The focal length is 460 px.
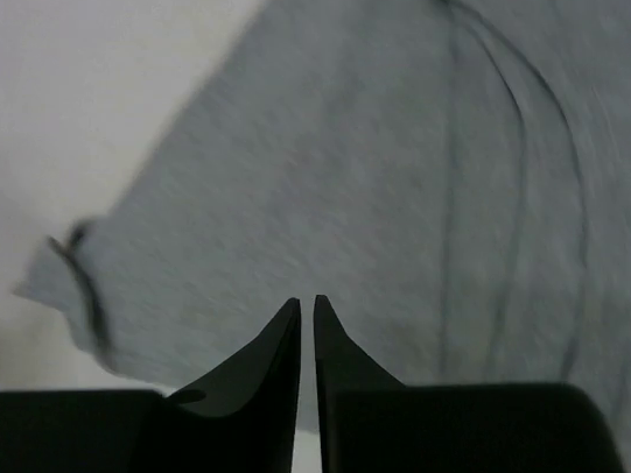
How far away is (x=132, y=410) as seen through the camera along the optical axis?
33 mm

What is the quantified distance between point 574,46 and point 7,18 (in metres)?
0.48

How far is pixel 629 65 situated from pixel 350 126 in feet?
0.40

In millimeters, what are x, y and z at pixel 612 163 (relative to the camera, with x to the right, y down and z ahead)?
(117, -29, 178)

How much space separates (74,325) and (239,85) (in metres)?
0.24

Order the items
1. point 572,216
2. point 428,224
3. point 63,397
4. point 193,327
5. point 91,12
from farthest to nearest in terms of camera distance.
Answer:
point 91,12 → point 193,327 → point 428,224 → point 572,216 → point 63,397

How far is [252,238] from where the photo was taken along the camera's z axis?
0.27 m

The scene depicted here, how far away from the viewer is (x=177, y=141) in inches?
12.16

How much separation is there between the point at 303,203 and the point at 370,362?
169 mm

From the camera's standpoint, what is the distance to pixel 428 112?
0.22 metres

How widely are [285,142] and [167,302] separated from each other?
0.14 meters

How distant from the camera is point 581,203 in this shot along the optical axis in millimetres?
183

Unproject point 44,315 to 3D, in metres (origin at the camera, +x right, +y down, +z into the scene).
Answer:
(-0.236, 0.069, 0.398)

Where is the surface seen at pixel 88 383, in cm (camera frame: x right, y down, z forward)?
(-18.2, 11.8, 36.5)

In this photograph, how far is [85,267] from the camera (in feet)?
1.20

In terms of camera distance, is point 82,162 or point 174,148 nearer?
point 174,148

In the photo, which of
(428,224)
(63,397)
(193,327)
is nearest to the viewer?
(63,397)

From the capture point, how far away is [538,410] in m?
0.03

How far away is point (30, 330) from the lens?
412 mm

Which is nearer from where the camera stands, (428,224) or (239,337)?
(428,224)

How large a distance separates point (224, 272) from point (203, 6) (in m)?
0.17

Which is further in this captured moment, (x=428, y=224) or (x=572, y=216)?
(x=428, y=224)

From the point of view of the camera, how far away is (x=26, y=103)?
0.41 meters
